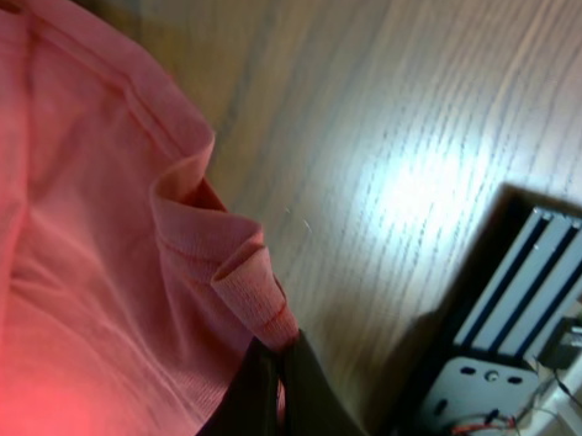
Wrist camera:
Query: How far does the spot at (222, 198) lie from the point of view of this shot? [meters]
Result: 0.225 m.
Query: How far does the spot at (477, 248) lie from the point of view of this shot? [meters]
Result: 0.252 m.
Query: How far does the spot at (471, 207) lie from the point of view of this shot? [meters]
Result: 0.239 m.
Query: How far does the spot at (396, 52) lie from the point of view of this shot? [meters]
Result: 0.199 m.
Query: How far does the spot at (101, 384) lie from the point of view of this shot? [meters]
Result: 0.267 m.
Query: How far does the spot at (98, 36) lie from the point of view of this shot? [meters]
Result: 0.179 m.
